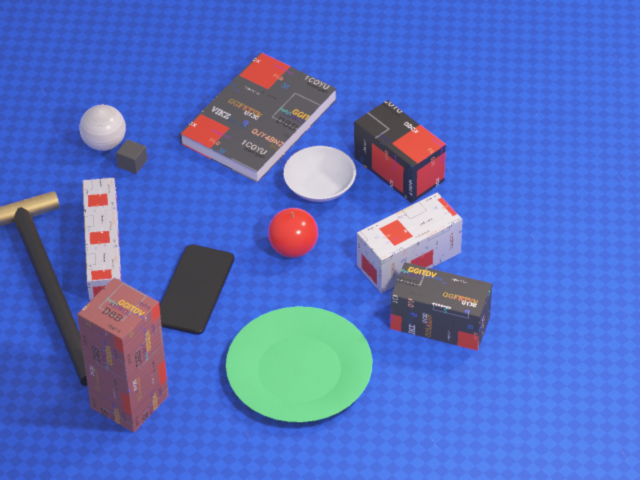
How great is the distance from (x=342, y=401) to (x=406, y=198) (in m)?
0.382

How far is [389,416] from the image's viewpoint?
2.937 m

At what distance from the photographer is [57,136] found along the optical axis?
10.771 feet

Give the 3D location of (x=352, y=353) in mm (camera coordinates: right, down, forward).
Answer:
(44, 152, 2993)

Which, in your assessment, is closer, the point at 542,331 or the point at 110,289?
the point at 110,289

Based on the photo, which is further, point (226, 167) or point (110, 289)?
point (226, 167)

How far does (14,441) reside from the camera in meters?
2.919

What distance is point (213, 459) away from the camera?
289.5 centimetres

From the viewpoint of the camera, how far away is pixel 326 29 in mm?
3426

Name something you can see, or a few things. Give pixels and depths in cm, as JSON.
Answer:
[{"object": "phone", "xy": [195, 288], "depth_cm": 307.6}]

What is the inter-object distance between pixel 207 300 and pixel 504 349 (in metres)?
0.411

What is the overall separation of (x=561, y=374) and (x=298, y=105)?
0.601 meters

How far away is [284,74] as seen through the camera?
10.922 ft

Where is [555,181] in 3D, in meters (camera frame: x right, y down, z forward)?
(0.338, -0.084, 3.210)

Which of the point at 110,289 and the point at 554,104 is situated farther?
the point at 554,104

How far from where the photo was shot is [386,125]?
3.180 meters

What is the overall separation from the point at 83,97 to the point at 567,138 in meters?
0.721

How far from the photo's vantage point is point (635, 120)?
3.289m
